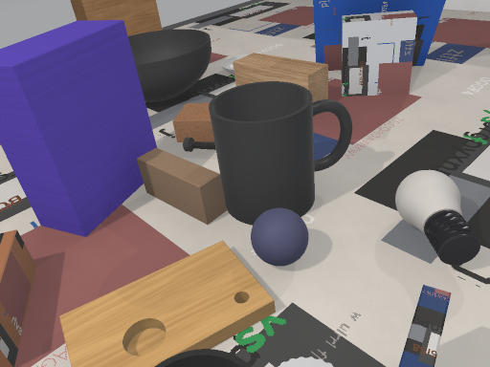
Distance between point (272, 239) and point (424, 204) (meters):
0.105 m
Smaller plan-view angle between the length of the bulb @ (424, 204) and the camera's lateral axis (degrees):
89°
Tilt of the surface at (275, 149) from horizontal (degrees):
90°
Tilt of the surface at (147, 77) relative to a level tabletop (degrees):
79°
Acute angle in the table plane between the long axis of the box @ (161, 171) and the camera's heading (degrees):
44°
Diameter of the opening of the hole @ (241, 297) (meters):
0.009 m
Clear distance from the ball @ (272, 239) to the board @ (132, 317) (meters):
0.011 m
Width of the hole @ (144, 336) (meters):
0.025 m
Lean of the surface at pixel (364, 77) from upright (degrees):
0°
